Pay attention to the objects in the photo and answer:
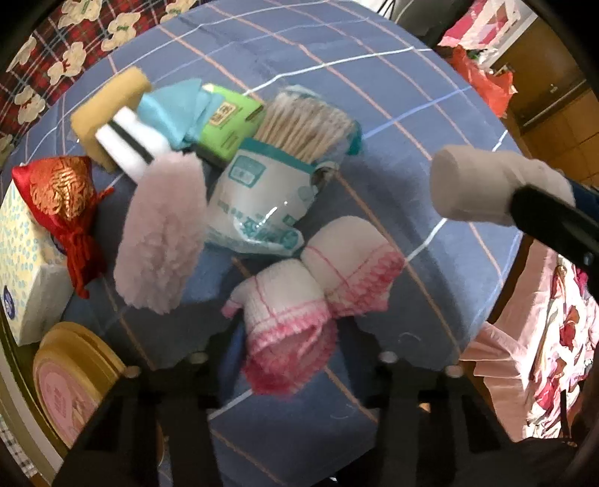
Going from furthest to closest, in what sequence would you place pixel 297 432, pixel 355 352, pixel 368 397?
pixel 297 432, pixel 355 352, pixel 368 397

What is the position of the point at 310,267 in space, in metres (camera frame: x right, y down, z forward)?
(0.008, 0.005, 0.112)

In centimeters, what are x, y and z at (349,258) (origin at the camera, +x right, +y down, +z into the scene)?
(2.6, 0.1, 10.3)

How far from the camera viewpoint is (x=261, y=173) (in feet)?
0.340

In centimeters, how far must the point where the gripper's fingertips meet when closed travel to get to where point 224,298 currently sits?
4.3

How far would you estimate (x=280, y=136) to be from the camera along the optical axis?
0.344ft

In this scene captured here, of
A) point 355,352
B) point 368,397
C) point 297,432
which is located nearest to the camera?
point 368,397

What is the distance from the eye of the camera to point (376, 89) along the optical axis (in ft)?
0.565

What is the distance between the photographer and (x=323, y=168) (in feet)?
0.366

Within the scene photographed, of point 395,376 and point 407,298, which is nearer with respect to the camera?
point 395,376

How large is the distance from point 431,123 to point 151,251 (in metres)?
0.259

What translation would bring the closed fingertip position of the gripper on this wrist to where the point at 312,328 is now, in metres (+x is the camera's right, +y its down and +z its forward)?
(0.009, -0.004, -0.035)

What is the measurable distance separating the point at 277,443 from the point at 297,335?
0.104 metres

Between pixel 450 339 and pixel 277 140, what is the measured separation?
7.55 inches

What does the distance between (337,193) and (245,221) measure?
0.076 meters

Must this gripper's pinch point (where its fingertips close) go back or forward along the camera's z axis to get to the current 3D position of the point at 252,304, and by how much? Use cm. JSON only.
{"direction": "back", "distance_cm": 2.7}

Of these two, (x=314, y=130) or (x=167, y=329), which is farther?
(x=167, y=329)

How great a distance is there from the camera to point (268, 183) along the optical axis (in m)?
0.104

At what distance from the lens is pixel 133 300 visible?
3.14 inches

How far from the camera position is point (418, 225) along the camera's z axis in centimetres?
15.4

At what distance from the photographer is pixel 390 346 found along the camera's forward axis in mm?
140

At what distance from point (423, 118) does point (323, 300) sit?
8.32 inches

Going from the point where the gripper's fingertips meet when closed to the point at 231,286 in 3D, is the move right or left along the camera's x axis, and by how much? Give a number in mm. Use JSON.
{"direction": "left", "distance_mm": 37}

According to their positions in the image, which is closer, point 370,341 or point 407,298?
point 370,341

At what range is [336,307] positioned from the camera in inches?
4.02

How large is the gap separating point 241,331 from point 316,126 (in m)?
0.108

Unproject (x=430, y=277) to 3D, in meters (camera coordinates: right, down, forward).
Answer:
(0.105, 0.016, 0.150)
